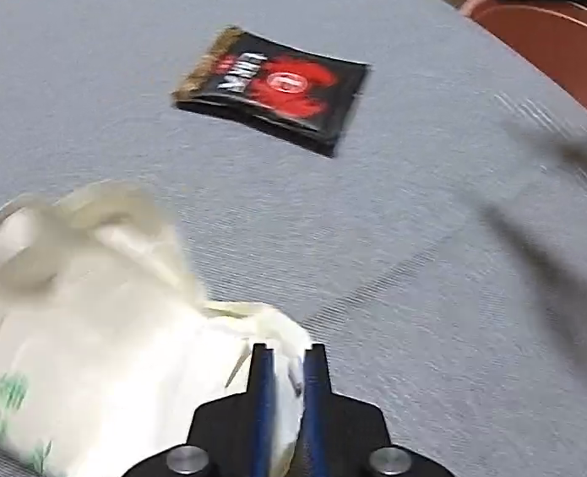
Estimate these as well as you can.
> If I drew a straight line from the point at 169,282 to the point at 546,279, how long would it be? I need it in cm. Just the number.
16.1
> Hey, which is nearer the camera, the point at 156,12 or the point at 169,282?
point at 169,282
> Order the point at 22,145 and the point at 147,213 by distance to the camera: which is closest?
point at 147,213
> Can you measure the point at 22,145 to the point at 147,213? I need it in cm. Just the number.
12.0
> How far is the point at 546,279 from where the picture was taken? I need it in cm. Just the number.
21.4
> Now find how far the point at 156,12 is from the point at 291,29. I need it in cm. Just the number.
9.1
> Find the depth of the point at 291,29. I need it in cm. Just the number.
30.1
